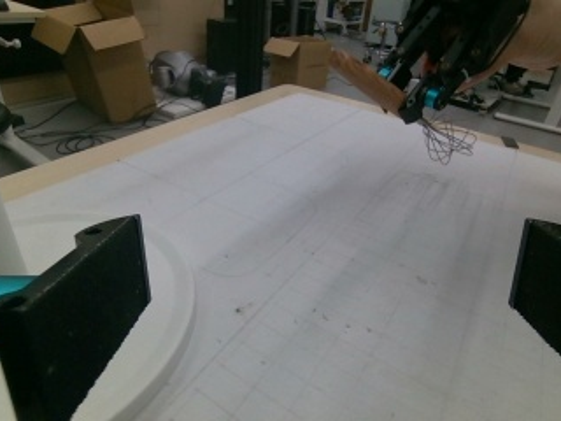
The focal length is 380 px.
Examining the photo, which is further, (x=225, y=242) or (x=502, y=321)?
(x=225, y=242)

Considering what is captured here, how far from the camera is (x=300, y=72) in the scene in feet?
10.077

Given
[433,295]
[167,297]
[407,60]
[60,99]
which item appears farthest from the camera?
[60,99]

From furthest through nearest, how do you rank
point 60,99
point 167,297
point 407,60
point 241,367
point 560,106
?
point 560,106
point 60,99
point 407,60
point 167,297
point 241,367

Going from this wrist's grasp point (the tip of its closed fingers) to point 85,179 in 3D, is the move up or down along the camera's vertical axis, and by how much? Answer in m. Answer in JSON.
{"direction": "up", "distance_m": 0.039}

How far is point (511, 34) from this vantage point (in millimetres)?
283

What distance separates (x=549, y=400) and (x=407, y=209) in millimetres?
214

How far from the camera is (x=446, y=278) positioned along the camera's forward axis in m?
0.310

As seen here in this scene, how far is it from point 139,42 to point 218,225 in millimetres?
2060

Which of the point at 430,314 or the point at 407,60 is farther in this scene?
the point at 407,60

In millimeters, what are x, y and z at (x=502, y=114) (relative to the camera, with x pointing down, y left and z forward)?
(-792, -1838, 3084)

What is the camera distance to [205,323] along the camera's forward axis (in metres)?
0.251

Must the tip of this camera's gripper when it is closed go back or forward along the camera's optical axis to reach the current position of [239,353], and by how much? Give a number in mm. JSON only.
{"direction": "forward", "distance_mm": 120}

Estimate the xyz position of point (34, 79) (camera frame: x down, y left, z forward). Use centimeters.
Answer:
(-77.5, 146.0, 228.2)

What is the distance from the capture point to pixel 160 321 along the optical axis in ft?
0.775

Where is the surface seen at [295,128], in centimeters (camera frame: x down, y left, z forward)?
(-12.5, -2.3, 58.3)

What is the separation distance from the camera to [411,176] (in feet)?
1.545

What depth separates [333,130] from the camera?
0.587m

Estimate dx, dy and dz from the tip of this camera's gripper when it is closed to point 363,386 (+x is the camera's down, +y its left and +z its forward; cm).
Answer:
(9.6, -3.6, 10.7)

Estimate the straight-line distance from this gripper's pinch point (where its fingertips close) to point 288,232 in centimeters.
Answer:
23.4

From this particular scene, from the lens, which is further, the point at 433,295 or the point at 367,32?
the point at 367,32

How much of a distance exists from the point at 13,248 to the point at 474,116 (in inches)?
133.69

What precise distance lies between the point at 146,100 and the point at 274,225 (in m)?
2.145

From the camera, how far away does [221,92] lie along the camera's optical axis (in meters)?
2.610

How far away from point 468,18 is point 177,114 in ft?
7.345

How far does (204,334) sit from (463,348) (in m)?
0.172

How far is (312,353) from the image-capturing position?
0.237 metres
